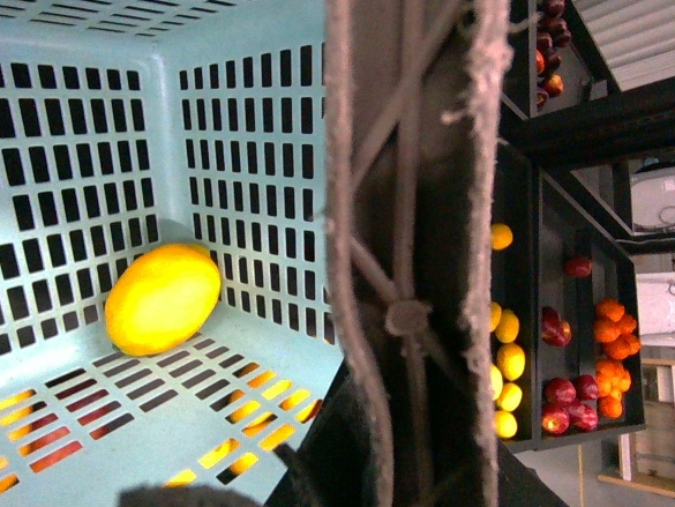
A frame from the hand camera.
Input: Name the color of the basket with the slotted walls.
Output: Pale blue
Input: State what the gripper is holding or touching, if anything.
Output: The gripper does not appear to be holding anything.
Input: please estimate depth for the spot at pixel [89, 293]
Output: 29.6 cm.
Input: Does the spot at pixel [79, 416] fall at a range of less than 10 cm from the camera?
Output: No.
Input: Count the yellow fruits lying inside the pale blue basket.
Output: There is one yellow fruit inside the pale blue basket.
Input: Range to the spot at pixel [184, 54]?
Output: 28.4 cm.
Input: From the lemon at pixel [162, 298], how far is the spot at pixel [184, 54]?
Output: 15.2 cm.
